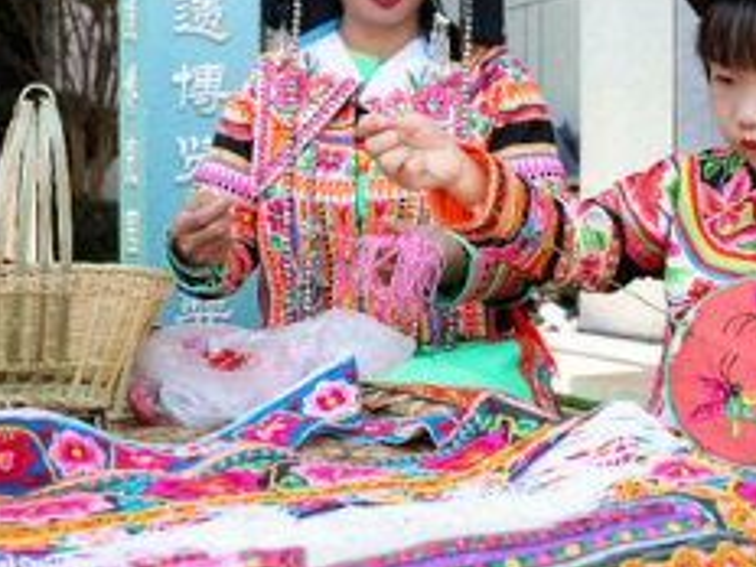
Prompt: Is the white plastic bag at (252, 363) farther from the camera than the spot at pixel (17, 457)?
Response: yes

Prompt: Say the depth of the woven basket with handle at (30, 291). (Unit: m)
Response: 1.76 m

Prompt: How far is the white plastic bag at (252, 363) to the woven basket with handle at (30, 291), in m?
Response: 0.27 m

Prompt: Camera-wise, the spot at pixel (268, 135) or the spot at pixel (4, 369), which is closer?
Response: the spot at pixel (4, 369)

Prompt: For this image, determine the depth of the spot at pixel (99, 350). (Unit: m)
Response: 1.79 m

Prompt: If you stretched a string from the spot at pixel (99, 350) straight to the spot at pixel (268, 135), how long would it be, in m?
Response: 0.61 m

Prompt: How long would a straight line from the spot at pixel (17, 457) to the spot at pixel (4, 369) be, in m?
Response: 0.30 m

